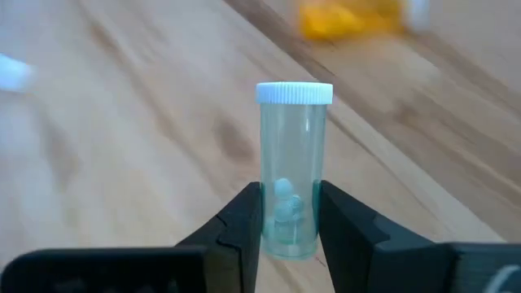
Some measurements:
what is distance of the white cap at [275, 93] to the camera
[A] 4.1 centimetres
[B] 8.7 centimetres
B
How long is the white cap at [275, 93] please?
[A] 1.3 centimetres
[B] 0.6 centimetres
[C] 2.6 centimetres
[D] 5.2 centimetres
C
